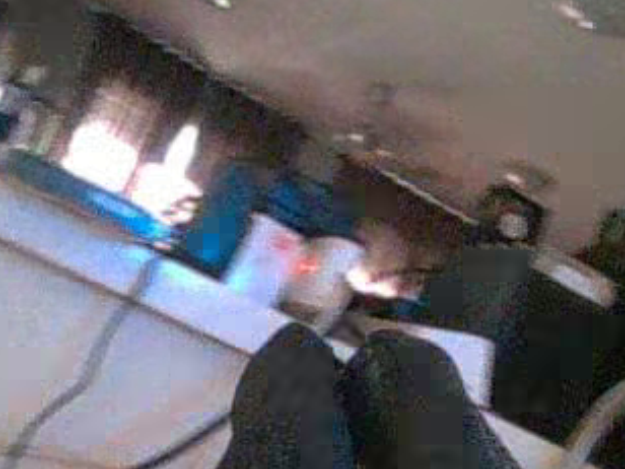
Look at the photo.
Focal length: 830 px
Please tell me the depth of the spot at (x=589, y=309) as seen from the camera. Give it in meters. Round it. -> 0.81
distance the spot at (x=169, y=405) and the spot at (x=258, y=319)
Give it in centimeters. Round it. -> 9
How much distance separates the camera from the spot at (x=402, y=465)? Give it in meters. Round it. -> 0.07
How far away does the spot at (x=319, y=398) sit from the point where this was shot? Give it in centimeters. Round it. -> 8
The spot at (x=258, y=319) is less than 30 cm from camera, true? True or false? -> False.
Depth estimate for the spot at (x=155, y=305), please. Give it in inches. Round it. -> 21
